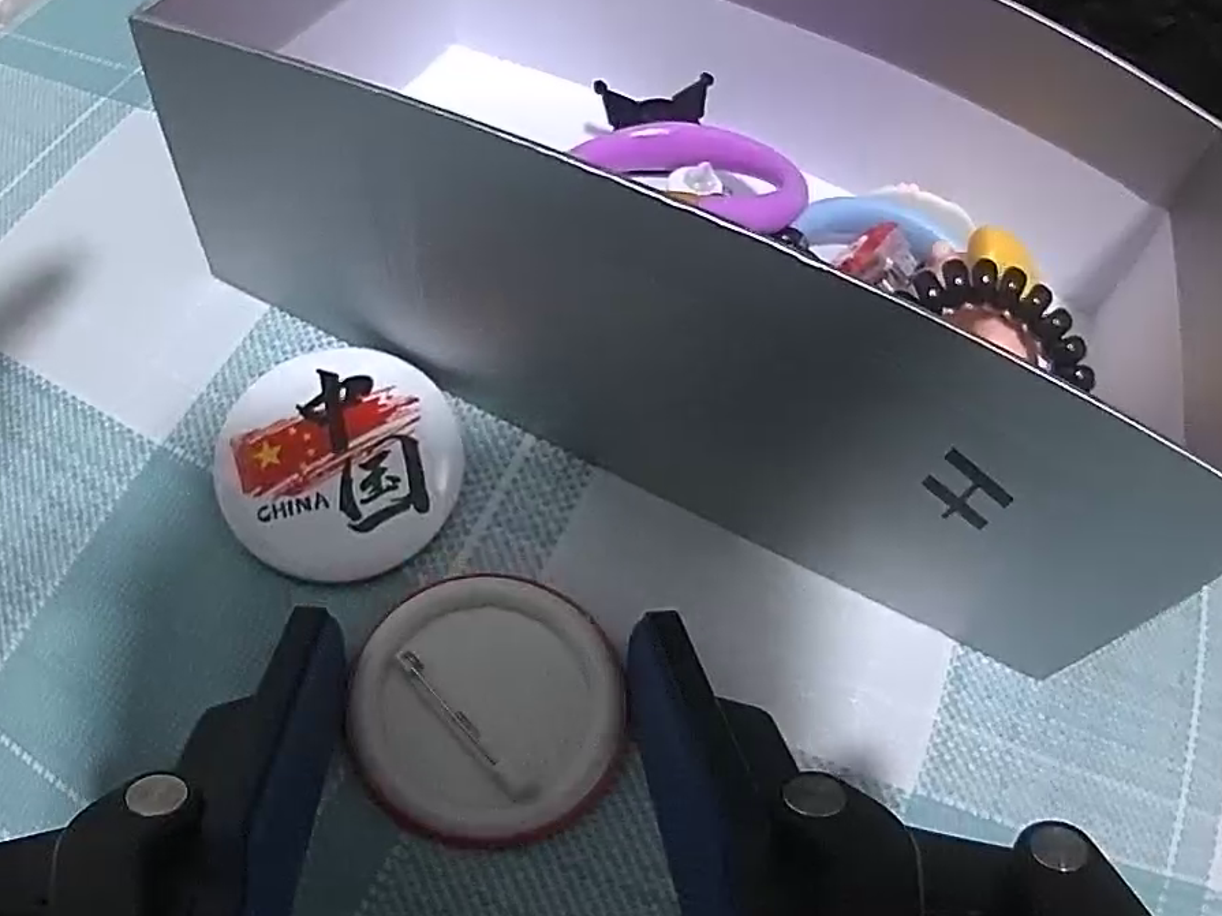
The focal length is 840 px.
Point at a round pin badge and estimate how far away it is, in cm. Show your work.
Position in the image: (335, 467)
Opposite edges: (213, 465), (462, 465)
Size in pixels = 462 - 213 = 249 px
Physical size: about 4.2 cm
Distance from the camera = focal length * physical size / size in pixels = 840 * 4.2 / 249 = 14.2 cm
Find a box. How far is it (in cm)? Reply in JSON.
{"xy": [418, 30], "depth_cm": 18.9}
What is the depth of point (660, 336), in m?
0.11
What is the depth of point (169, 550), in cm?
13.5
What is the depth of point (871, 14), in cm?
14.4
